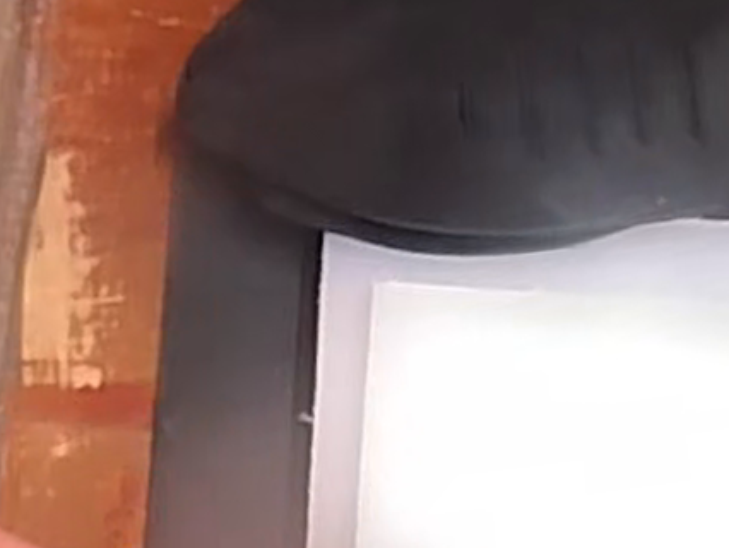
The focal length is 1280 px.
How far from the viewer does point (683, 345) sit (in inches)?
14.58

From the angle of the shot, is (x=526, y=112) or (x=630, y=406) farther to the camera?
(x=526, y=112)

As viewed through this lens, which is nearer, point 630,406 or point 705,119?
point 630,406

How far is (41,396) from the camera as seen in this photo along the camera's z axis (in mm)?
412

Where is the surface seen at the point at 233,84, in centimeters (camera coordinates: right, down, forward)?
(-4.1, -6.1, 42.1)

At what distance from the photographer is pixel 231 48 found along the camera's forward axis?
436 millimetres

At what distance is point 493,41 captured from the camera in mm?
420

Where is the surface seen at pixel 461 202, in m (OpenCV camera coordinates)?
(0.030, -0.022, 0.388)

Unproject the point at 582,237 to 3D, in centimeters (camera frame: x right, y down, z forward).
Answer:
(6.7, -1.1, 38.8)

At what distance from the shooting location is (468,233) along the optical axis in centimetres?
38.6

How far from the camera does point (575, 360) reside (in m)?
0.368

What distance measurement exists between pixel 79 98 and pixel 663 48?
19.9 centimetres

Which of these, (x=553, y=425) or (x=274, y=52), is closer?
(x=553, y=425)

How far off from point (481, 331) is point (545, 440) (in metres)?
0.038

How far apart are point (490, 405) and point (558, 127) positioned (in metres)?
0.095

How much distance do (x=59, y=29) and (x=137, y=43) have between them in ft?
0.092

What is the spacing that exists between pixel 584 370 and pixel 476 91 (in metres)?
0.099

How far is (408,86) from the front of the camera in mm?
406

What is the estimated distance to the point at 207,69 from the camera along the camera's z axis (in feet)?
1.418

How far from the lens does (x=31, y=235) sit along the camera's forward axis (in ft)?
1.423

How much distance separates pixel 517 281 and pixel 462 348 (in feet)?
0.092
